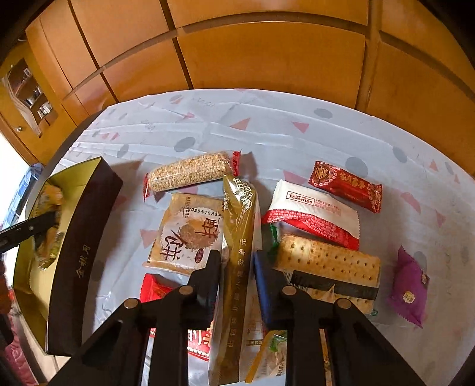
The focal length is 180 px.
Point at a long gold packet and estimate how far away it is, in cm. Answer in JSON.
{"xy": [240, 237], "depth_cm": 11.7}
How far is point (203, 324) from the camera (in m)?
0.066
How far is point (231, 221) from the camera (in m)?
0.127
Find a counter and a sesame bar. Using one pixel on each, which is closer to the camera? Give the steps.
Counter: at (297, 131), depth ≈ 21.8 cm
Sesame bar: at (190, 172), depth ≈ 17.8 cm
Depths: 17.8 < 21.8
Closer: sesame bar
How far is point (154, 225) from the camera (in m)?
0.180
